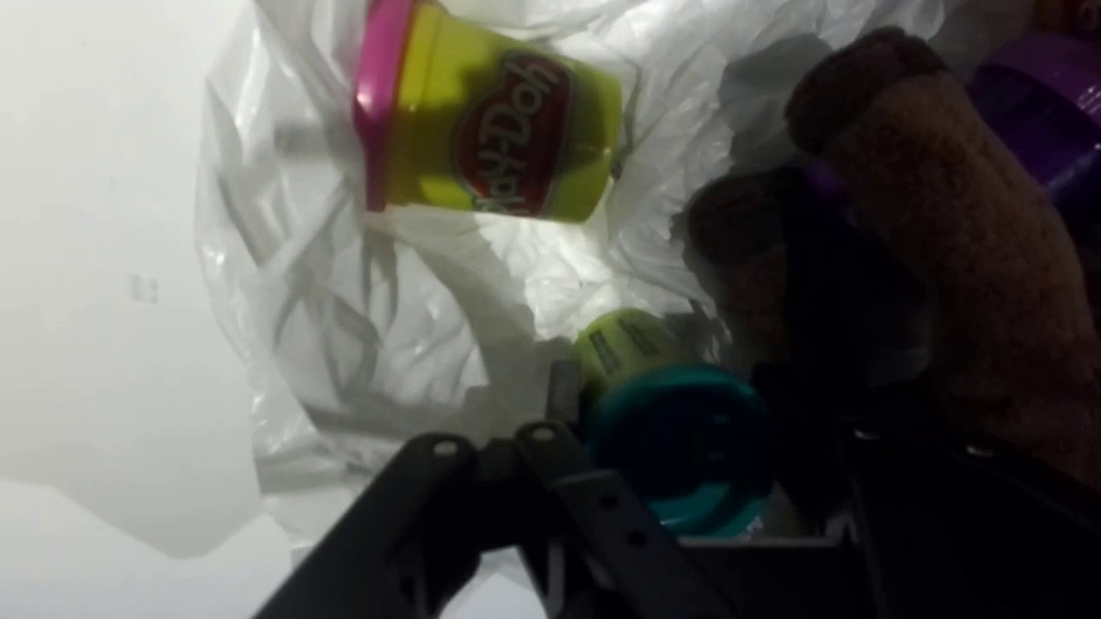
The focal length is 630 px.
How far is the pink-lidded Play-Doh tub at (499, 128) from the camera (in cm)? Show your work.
Actual size ≈ 5.8 cm
Opposite edges: (352, 103), (622, 118)
Apparent size = sqrt((622 - 352)^2 + (118 - 103)^2) = 270 px
Distance from the camera = focal length * actual size / apparent size = 630 * 5.8 / 270 = 13.5 cm
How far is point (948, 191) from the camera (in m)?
0.116
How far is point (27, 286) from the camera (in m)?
0.202
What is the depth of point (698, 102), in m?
0.161
